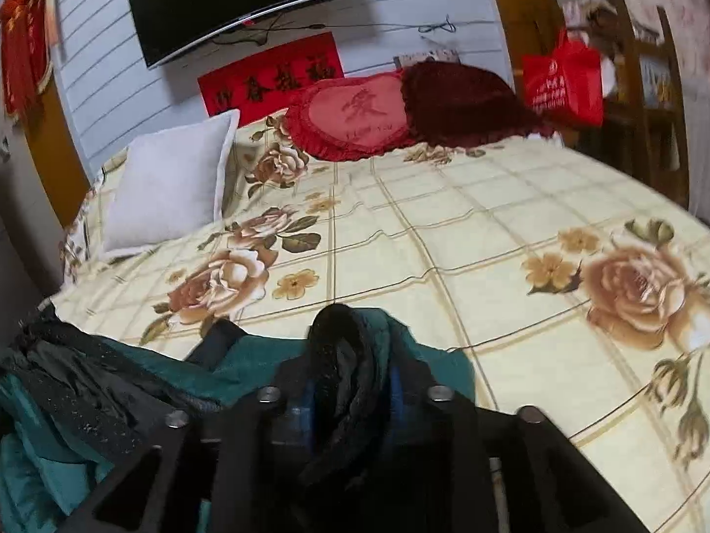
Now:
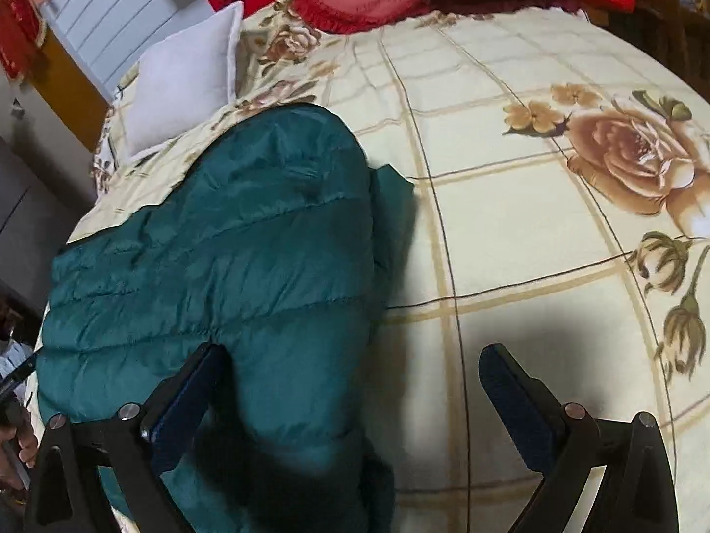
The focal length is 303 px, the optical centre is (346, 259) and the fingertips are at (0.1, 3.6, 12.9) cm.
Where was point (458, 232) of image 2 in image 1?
[508, 401]
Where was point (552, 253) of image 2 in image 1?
[589, 404]
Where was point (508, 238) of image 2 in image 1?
[552, 400]
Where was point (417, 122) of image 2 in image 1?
[445, 282]
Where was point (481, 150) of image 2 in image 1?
[512, 314]
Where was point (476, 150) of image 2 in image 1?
[508, 313]
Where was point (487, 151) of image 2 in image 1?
[518, 314]
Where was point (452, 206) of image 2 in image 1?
[498, 376]
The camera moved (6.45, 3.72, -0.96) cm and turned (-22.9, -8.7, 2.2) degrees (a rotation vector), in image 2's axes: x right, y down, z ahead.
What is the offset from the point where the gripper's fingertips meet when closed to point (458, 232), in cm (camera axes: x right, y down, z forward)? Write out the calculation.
Match in image 1: (508, 401)
Lens distortion: too large to triangulate
Depth ≈ 17.2 cm
Right of the camera ≈ 6.6 cm
Down from the camera ≈ -1.6 cm
From the fingertips = (right, down, depth) − fingertips = (6.6, -1.6, 17.2) − (0.1, 3.6, 12.9) = (6.5, -5.2, 4.3) cm
Between the fingers? no
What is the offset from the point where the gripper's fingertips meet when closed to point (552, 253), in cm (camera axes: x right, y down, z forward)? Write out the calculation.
Match in image 1: (589, 404)
Lens distortion: too large to triangulate
Depth ≈ 14.0 cm
Right of the camera ≈ 11.4 cm
Down from the camera ≈ -0.4 cm
From the fingertips = (right, down, depth) − fingertips = (11.4, -0.4, 14.0) − (0.1, 3.6, 12.9) = (11.3, -4.0, 1.1) cm
Between the fingers? no
